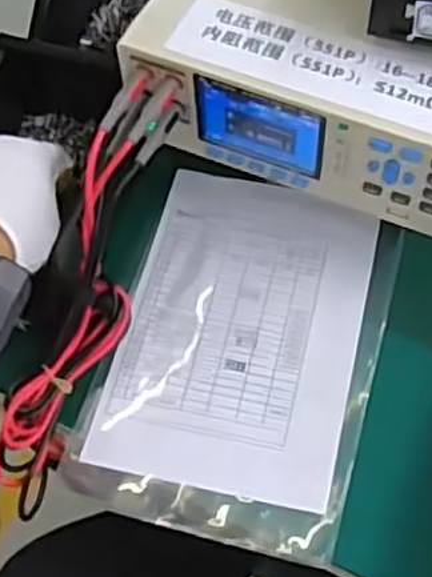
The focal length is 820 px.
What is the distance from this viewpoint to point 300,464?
49.0 centimetres

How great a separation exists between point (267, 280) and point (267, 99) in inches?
5.20

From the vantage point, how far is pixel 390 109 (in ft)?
1.43

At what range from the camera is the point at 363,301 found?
525 millimetres

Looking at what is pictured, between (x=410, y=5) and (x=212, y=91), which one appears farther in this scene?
(x=212, y=91)

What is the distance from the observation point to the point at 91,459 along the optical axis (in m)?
0.50

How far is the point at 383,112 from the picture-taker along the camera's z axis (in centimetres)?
43.4

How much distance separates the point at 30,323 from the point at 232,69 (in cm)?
19.4

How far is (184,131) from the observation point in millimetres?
498

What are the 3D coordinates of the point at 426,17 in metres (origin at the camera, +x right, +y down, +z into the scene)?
(0.113, -0.146, 0.421)

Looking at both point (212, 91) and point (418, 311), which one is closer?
point (212, 91)

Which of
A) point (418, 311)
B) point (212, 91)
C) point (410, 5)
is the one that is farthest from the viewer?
point (418, 311)

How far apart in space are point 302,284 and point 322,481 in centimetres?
12.7

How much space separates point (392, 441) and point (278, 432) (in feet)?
0.23

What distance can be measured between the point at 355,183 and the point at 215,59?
4.27 inches

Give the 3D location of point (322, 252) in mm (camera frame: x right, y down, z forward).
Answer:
(71, -25, 543)

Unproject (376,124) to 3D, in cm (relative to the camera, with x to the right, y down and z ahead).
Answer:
(8.7, -8.9, 43.2)

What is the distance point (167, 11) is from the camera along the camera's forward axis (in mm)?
478

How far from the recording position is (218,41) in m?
0.46

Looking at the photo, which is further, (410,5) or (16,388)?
(16,388)

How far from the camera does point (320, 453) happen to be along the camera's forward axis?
490 millimetres

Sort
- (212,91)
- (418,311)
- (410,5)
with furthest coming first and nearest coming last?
(418,311)
(212,91)
(410,5)

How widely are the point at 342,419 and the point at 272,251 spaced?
0.12m
